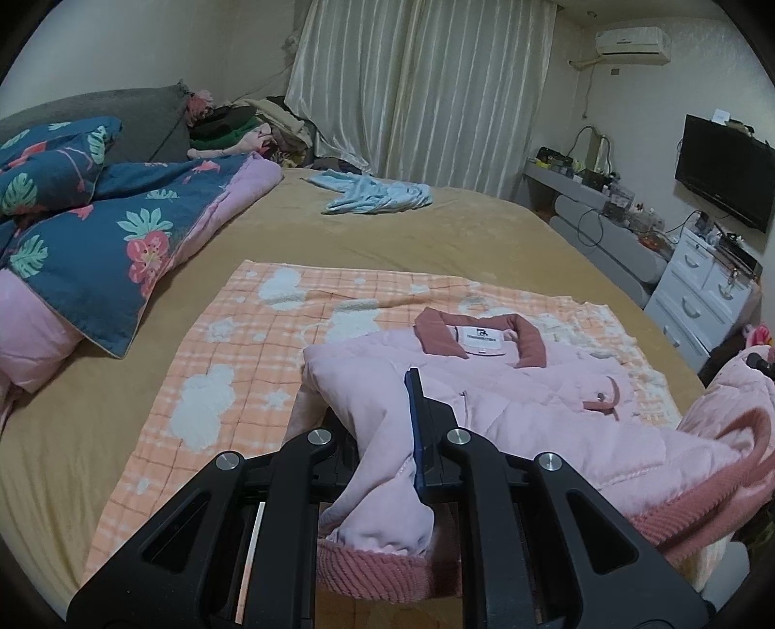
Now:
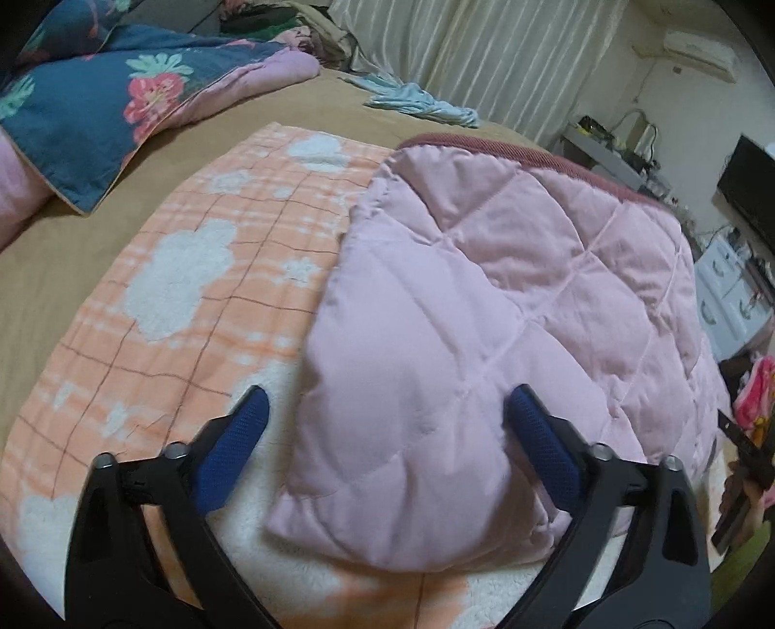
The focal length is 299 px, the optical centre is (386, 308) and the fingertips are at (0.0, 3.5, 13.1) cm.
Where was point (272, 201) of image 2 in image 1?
[253, 344]
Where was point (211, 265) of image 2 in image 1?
[222, 400]
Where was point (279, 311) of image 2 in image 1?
[267, 427]
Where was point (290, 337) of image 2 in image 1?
[275, 442]
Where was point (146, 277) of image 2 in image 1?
[181, 410]
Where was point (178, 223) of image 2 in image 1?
[193, 369]
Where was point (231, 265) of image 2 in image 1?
[234, 399]
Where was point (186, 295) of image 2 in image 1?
[210, 421]
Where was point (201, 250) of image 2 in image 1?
[213, 389]
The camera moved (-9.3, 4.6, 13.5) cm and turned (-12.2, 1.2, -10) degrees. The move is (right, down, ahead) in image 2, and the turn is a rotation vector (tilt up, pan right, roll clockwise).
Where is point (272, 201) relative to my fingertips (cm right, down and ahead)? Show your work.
Same point in image 1: (253, 344)
Lens distortion: too large to triangulate
Estimated depth ≈ 29.8 cm
Right of the camera ≈ -12.5 cm
Down from the camera ≈ -11.9 cm
Offset = (right, down, depth) - fingertips = (-12.5, -11.9, 29.8) - (0.0, 3.5, 13.1) = (-12.5, -15.4, 16.7) cm
Is that point where the fingertips would close? no
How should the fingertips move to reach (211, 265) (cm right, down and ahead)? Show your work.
Same point in image 1: (222, 400)
Lens distortion: too large to triangulate
Estimated depth ≈ 22.1 cm
Right of the camera ≈ -14.8 cm
Down from the camera ≈ -3.6 cm
Offset = (right, down, depth) - fingertips = (-14.8, -3.6, 22.1) - (0.0, 3.5, 13.1) = (-14.8, -7.1, 9.0) cm
Is that point where the fingertips would close? no
